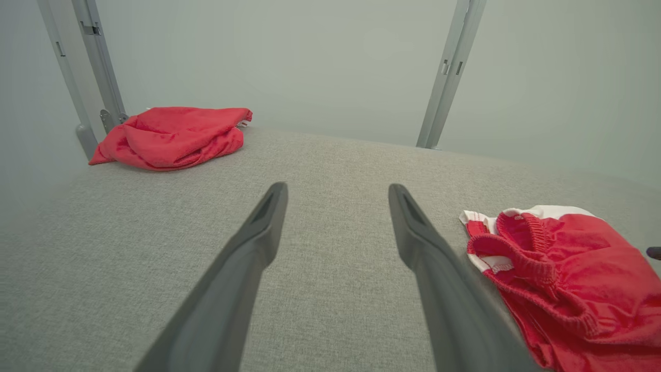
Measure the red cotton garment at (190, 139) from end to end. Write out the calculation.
Real size: about 19.1 cm
Opposite edges: (104, 139), (242, 139)
Size in the image = 242 - 104 = 138 px
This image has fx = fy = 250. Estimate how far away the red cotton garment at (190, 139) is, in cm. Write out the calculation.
Distance from the camera = focal length * real size / size in the image = 250 * 19.1 / 138 = 34.6 cm
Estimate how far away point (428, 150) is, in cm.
48.5
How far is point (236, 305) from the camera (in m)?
0.062
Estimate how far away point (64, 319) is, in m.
0.176
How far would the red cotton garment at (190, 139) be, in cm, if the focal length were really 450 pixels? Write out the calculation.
Distance from the camera = focal length * real size / size in the image = 450 * 19.1 / 138 = 62.3 cm
